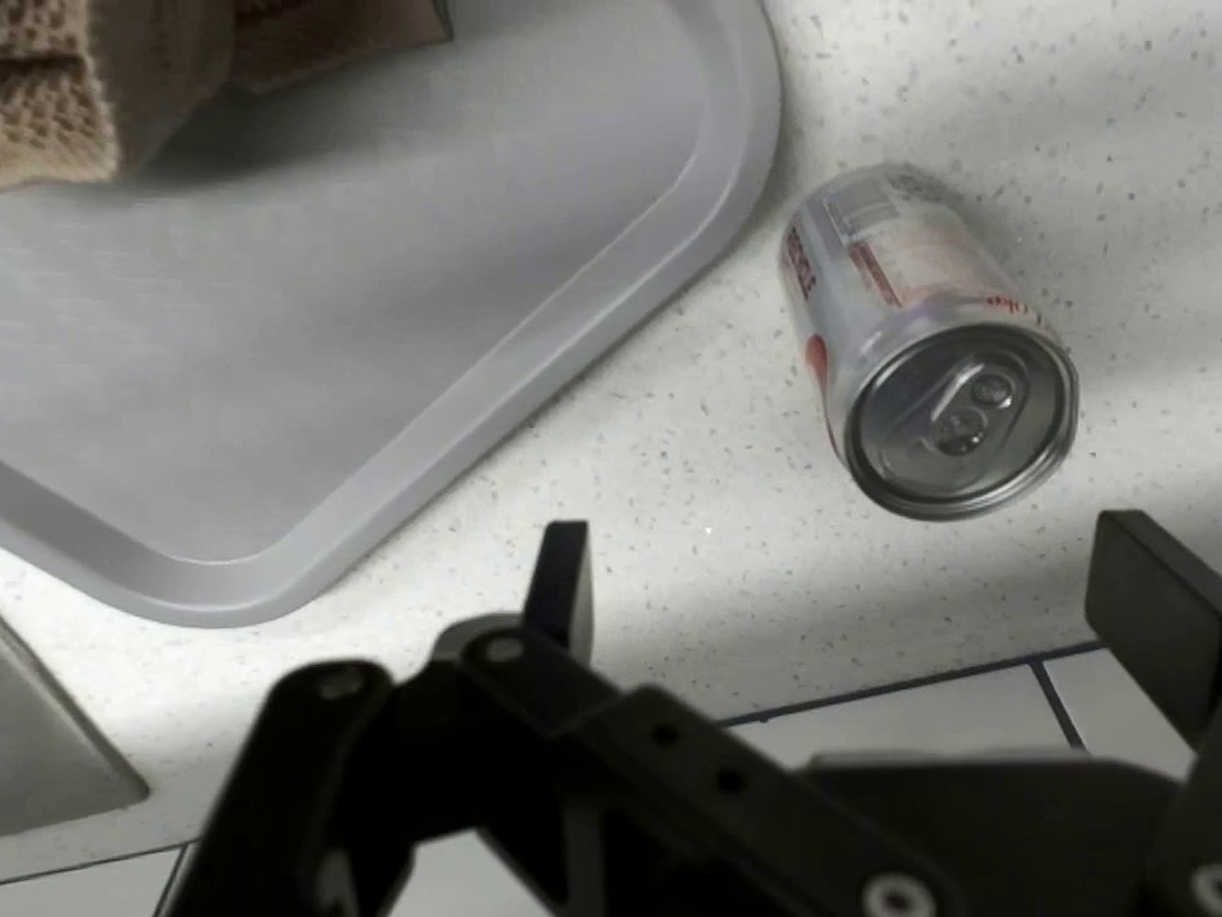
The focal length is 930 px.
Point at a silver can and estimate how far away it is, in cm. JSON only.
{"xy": [912, 330], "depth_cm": 20.1}
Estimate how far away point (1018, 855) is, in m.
0.082
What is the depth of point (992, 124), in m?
0.277
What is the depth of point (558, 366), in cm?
29.5
